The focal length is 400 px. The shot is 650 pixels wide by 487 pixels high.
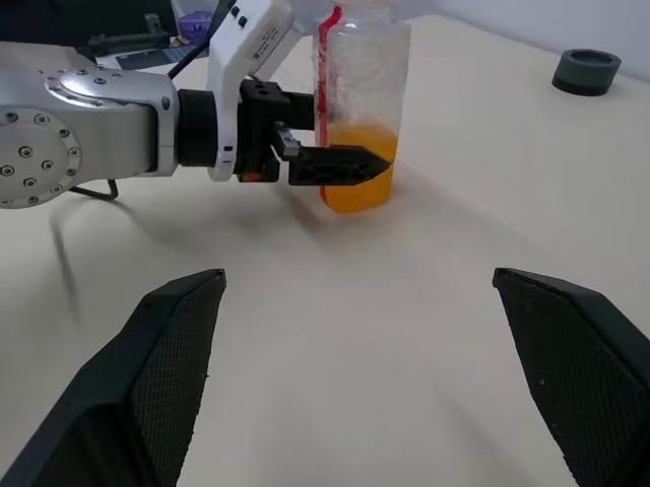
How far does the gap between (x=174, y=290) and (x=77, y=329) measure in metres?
0.209

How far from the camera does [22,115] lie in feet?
0.644

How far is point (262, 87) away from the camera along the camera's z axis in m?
0.263

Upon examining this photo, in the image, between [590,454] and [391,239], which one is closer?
[590,454]

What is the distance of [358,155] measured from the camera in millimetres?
272

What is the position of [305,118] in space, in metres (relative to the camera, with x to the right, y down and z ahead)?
(-0.012, -0.092, 0.293)

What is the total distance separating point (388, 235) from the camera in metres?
0.303

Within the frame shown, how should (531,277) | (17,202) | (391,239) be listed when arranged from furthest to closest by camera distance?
(391,239)
(17,202)
(531,277)

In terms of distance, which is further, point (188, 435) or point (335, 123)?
point (335, 123)

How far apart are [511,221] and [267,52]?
0.721 ft

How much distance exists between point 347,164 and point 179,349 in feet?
0.703

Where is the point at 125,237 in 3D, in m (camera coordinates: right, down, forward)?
(-0.149, -0.005, 0.302)

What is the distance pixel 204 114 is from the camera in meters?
0.246

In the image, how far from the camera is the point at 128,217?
31.9 centimetres

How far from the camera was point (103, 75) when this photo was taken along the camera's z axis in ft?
0.755

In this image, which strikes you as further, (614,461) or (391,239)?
(391,239)

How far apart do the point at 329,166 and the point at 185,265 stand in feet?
0.399

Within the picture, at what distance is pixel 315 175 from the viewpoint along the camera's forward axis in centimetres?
26.3

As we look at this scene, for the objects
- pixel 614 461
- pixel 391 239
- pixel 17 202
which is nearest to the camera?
pixel 614 461

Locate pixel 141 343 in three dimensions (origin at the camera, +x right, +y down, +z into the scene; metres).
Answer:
(-0.029, 0.016, 0.065)

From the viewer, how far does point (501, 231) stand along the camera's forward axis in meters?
0.305

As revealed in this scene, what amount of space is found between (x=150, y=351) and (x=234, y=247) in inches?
9.18
